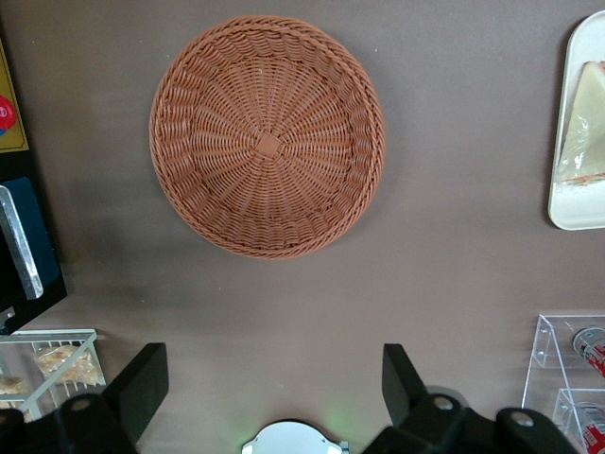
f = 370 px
> Would point (267, 351) be farther from the viewpoint than point (561, 141)?
a. Yes b. No
a
> distance point (267, 351) and point (561, 141)
a. 0.945 m b. 1.677 m c. 0.532 m
c
> From this vantage point, how far off is point (41, 173)?
a. 0.544 m b. 1.393 m c. 0.340 m d. 0.870 m
a
> Estimate how far from the lens point (432, 313) is.
a. 0.576 m b. 0.835 m
a
